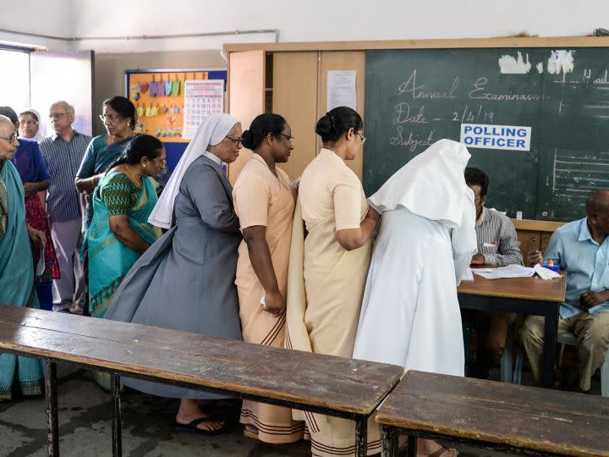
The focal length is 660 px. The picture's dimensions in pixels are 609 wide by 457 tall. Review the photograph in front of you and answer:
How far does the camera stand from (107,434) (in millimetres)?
3175

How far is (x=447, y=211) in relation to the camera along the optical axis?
2.63 metres

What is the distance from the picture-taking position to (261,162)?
2.88m

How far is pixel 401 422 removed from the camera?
1695 millimetres

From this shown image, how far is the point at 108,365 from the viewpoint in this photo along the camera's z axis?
2145 millimetres

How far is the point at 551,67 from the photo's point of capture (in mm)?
4395

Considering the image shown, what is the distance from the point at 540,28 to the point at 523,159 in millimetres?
1113

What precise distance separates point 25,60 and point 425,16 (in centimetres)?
402

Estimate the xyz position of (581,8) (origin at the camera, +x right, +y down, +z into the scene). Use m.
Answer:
(2.01, -1.60, 4.77)

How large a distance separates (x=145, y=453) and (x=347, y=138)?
1.66 m

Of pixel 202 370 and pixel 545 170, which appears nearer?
pixel 202 370

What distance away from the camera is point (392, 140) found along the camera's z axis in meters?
4.86

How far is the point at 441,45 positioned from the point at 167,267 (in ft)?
8.75

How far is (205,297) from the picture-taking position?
9.87 feet

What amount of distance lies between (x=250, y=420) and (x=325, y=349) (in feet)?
1.87

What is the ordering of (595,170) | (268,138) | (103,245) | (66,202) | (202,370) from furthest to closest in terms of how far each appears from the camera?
(66,202), (595,170), (103,245), (268,138), (202,370)

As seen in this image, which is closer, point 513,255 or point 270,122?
point 270,122

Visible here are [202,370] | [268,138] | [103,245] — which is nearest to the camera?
[202,370]

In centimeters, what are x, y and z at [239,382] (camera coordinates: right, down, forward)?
(-19, 45, 197)

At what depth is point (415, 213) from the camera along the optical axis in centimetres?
268

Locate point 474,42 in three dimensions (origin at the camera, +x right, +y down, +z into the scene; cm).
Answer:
(117, -128, 455)

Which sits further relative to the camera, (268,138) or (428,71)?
(428,71)

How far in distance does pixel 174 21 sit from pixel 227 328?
4253mm
